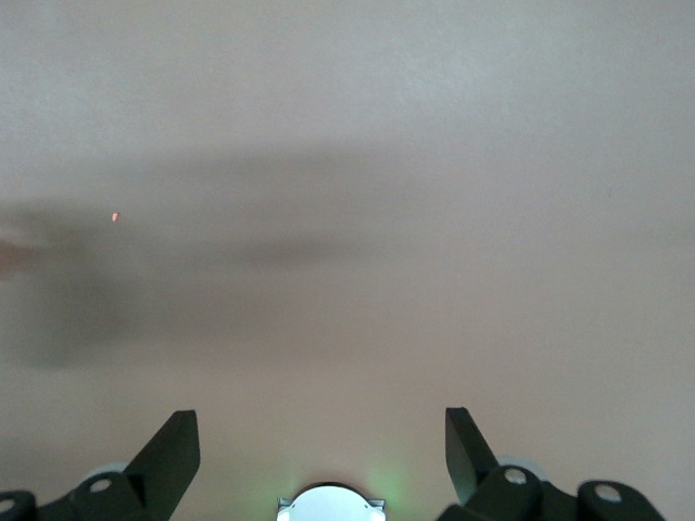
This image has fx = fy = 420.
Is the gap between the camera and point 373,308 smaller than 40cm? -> No.
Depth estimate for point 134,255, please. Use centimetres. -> 58.8cm.
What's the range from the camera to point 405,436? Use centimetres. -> 67.7cm.
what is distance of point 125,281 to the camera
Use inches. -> 23.7in.
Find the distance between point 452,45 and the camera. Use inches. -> 19.0in.
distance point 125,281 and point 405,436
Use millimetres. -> 491mm.
